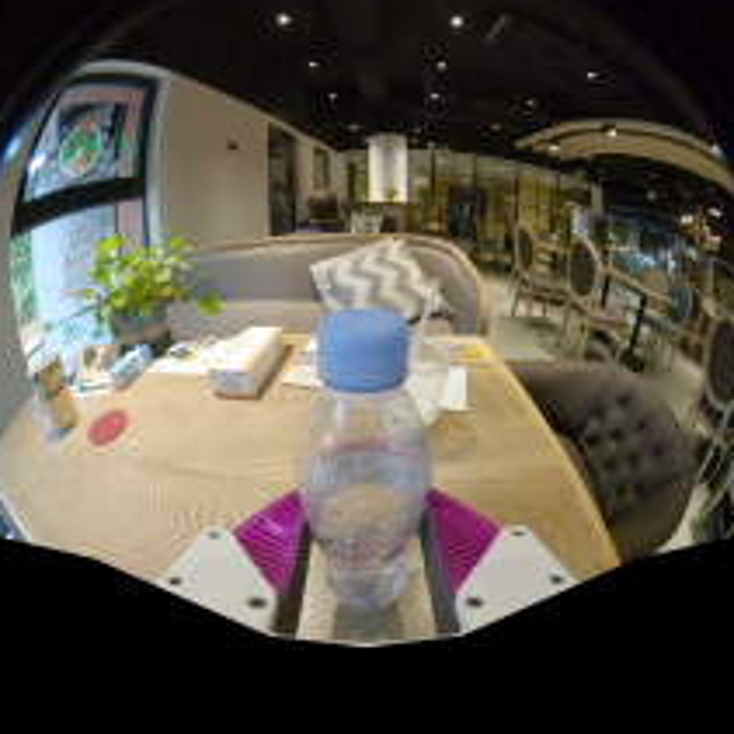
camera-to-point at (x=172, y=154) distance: 1.3m
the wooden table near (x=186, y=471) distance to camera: 0.3m
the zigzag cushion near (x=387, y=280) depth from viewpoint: 1.2m
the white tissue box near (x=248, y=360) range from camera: 0.4m
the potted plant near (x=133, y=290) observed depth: 0.5m
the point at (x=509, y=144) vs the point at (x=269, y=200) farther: the point at (x=509, y=144)
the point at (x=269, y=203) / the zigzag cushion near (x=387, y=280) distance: 2.9m
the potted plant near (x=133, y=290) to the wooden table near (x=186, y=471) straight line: 0.4m
